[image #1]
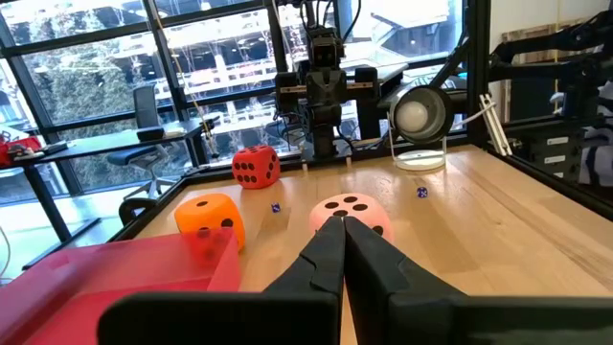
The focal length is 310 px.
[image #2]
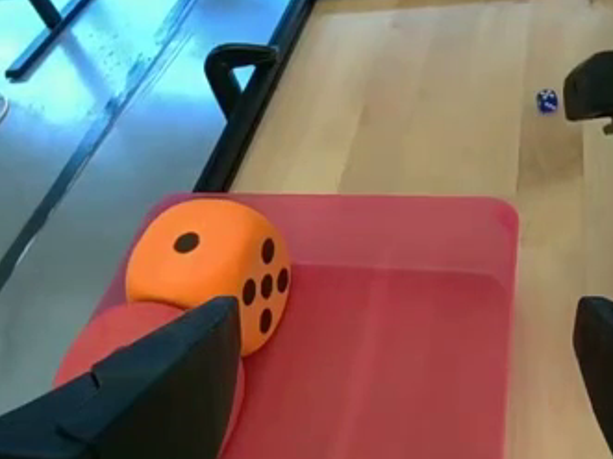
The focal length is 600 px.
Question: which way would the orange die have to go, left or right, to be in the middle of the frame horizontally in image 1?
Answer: Right

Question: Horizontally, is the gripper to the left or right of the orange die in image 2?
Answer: Right

